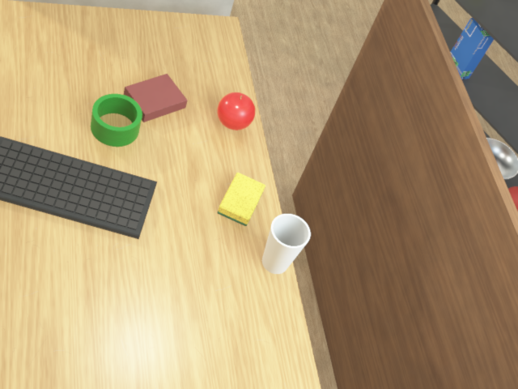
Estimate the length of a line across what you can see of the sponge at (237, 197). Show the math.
True size ≈ 6.2 cm
Edge pixels: (227, 192), (256, 206)
Size in pixels = √((256 − 227)² + (206 − 192)²) = 32 px
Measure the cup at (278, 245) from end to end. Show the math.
True size ≈ 11.4 cm
Edge pixels: (263, 265), (300, 218)
Size in pixels = √((300 − 263)² + (265 − 218)²) = 60 px
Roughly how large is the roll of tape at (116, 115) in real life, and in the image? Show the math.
True size ≈ 10.6 cm
Edge pixels: (113, 146), (119, 94)
Size in pixels = √((119 − 113)² + (146 − 94)²) = 52 px
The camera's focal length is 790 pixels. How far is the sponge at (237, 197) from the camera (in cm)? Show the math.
Depth = focal length × true size ÷ size in pixels = 790 × 6.2 ÷ 32 = 153.1 cm
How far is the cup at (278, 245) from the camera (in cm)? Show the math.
Depth = focal length × true size ÷ size in pixels = 790 × 11.4 ÷ 60 = 150.1 cm
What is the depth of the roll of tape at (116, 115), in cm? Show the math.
Depth = focal length × true size ÷ size in pixels = 790 × 10.6 ÷ 52 = 161.0 cm
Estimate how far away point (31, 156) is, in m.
1.454
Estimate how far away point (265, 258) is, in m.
1.431
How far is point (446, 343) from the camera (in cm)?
161.5
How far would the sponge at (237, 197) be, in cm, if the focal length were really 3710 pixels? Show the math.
Depth = focal length × true size ÷ size in pixels = 3710 × 6.2 ÷ 32 = 718.8 cm
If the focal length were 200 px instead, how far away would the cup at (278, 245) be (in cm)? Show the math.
Depth = focal length × true size ÷ size in pixels = 200 × 11.4 ÷ 60 = 38.0 cm
